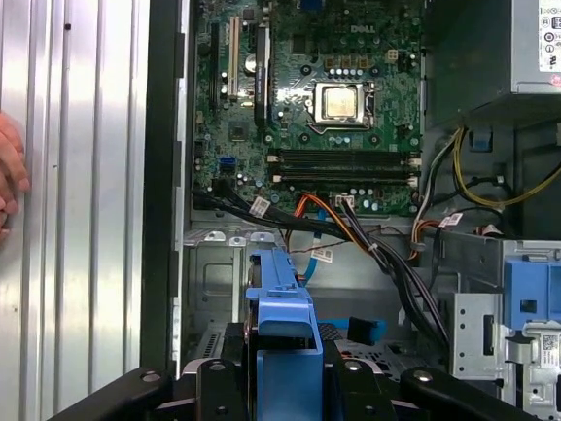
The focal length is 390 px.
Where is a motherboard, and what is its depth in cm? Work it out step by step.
Location: (308, 81)
Edge pixels: (195, 97), (420, 107)
Size in pixels = √((420 - 195)² + (107 - 97)²) = 225 px
True size ≈ 24.6 cm
Distance from the camera = focal length × true size / size in pixels = 390 × 24.6 / 225 = 42.6 cm
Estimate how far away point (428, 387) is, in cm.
10.3
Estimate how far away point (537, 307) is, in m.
0.259
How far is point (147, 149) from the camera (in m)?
0.264
